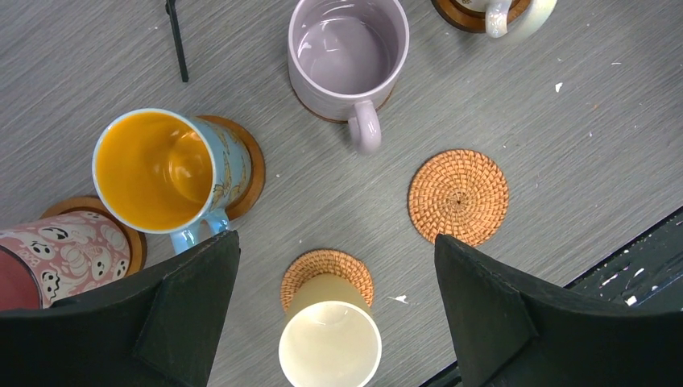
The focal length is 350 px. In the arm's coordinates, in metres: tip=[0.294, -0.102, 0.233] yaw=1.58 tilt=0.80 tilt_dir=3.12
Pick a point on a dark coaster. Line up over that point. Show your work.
Dark coaster: at (257, 172)
Where the gripper would land: (332, 197)
Error right in the image ≈ -0.076 m
Error up in the image ≈ 0.027 m
Image right, in the arm's axes = (cos(yaw), sin(yaw)) = (cos(1.58), sin(1.58)) = (-0.009, 1.000)
Image up, in the arm's axes = (-sin(yaw), cos(yaw)) = (-1.000, -0.009)
Move = error right × image right + error up × image up = -0.076 × (-0.009, 1.000) + 0.027 × (-1.000, -0.009) = (-0.026, -0.076) m
Goal = tip + move = (0.294, -0.102) + (-0.026, -0.076) = (0.268, -0.178) m
Distance to move = √((-0.026)² + (-0.076)²) = 0.080 m
Lined up to begin with (within 0.02 m)? 0.080 ≥ 0.02, so no
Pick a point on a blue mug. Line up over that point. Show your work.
Blue mug: at (156, 172)
Where the gripper would land: (332, 197)
Error right in the image ≈ -0.161 m
Error up in the image ≈ 0.026 m
Image right, in the arm's axes = (cos(yaw), sin(yaw)) = (cos(1.58), sin(1.58)) = (-0.009, 1.000)
Image up, in the arm's axes = (-sin(yaw), cos(yaw)) = (-1.000, -0.009)
Move = error right × image right + error up × image up = -0.161 × (-0.009, 1.000) + 0.026 × (-1.000, -0.009) = (-0.025, -0.161) m
Goal = tip + move = (0.294, -0.102) + (-0.025, -0.161) = (0.269, -0.263) m
Distance to move = √((-0.025)² + (-0.161)²) = 0.163 m
Lined up to begin with (within 0.02 m)? 0.163 ≥ 0.02, so no
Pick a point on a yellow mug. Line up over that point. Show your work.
Yellow mug: at (330, 343)
Where the gripper would land: (332, 197)
Error right in the image ≈ -0.002 m
Error up in the image ≈ -0.132 m
Image right, in the arm's axes = (cos(yaw), sin(yaw)) = (cos(1.58), sin(1.58)) = (-0.009, 1.000)
Image up, in the arm's axes = (-sin(yaw), cos(yaw)) = (-1.000, -0.009)
Move = error right × image right + error up × image up = -0.002 × (-0.009, 1.000) + (-0.132) × (-1.000, -0.009) = (0.132, -0.001) m
Goal = tip + move = (0.294, -0.102) + (0.132, -0.001) = (0.426, -0.103) m
Distance to move = √(0.132² + (-0.001)²) = 0.132 m
Lined up to begin with (within 0.02 m)? 0.132 ≥ 0.02, so no
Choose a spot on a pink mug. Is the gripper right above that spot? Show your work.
Pink mug: at (56, 258)
Where the gripper would land: (332, 197)
Error right in the image ≈ -0.209 m
Error up in the image ≈ -0.037 m
Image right, in the arm's axes = (cos(yaw), sin(yaw)) = (cos(1.58), sin(1.58)) = (-0.009, 1.000)
Image up, in the arm's axes = (-sin(yaw), cos(yaw)) = (-1.000, -0.009)
Move = error right × image right + error up × image up = -0.209 × (-0.009, 1.000) + (-0.037) × (-1.000, -0.009) = (0.039, -0.209) m
Goal = tip + move = (0.294, -0.102) + (0.039, -0.209) = (0.333, -0.311) m
Distance to move = √(0.039² + (-0.209)²) = 0.213 m
Lined up (within 0.02 m)? 0.213 ≥ 0.02, so no
